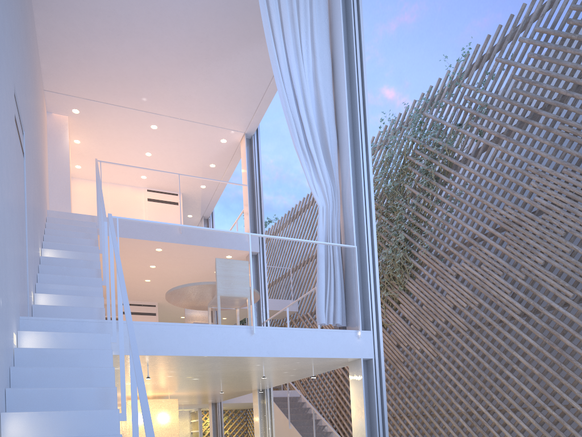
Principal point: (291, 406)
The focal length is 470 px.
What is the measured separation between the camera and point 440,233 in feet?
15.0

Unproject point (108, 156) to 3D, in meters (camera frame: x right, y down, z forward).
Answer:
(-1.88, -2.58, 4.83)

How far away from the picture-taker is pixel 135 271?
4888mm

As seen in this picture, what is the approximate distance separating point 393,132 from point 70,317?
4071 mm

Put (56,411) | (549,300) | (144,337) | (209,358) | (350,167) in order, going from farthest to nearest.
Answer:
(549,300), (350,167), (209,358), (144,337), (56,411)

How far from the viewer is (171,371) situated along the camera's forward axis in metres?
2.88

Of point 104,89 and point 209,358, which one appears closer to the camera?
point 209,358

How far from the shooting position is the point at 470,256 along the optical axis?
4.28 meters

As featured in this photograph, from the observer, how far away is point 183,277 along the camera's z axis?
514 cm

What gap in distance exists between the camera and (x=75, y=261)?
313 centimetres

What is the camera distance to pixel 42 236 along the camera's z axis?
3.34 meters

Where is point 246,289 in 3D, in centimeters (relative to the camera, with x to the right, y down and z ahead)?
(-25, -66, 264)

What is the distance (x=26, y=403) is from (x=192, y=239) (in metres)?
3.04

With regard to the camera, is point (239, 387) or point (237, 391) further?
point (237, 391)

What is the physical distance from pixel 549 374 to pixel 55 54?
17.2 ft

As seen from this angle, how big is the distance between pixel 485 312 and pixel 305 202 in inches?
144

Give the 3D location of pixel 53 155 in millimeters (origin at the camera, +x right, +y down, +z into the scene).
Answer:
(-2091, -2216, 4121)

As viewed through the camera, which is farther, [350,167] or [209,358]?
[350,167]

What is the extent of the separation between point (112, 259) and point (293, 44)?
1.88 m

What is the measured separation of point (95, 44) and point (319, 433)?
4.33 metres

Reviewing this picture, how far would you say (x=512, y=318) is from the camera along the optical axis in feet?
13.0

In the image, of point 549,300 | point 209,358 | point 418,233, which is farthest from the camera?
point 418,233

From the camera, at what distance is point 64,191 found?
414cm
